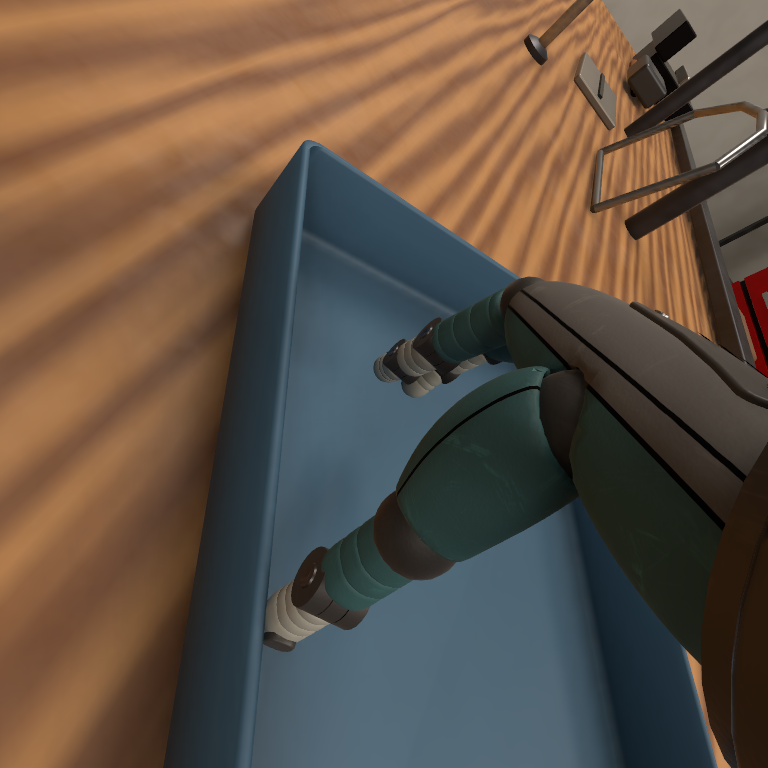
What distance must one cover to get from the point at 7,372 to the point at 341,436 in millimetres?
120

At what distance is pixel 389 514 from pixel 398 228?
7.24 inches

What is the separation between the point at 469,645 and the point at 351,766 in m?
0.07

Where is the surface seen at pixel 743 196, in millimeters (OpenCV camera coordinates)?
(3317, -1730, 4352)

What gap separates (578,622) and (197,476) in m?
0.23

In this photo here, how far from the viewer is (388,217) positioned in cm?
23.7

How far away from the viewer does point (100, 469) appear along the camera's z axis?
0.15 meters

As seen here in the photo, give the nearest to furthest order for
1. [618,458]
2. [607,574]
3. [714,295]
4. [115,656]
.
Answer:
1. [618,458]
2. [115,656]
3. [607,574]
4. [714,295]

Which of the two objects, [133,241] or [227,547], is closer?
[227,547]

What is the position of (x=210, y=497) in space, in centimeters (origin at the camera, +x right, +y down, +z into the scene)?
(-5.9, 3.9, 16.1)

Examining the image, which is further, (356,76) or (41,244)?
(356,76)

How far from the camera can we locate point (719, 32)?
3.69 metres

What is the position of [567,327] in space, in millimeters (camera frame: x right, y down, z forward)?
(33, -10, 86)

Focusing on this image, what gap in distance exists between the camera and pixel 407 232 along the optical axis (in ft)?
0.81

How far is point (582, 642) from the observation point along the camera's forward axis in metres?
0.27

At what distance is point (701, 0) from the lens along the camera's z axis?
11.852ft

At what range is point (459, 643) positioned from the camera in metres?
0.21

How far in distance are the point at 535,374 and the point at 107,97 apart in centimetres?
22.7

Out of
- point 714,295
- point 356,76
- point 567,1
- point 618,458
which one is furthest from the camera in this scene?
point 567,1

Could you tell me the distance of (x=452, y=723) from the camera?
7.57 inches

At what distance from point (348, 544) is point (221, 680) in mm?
53

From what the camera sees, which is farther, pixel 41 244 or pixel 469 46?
pixel 469 46

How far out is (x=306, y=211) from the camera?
234 millimetres
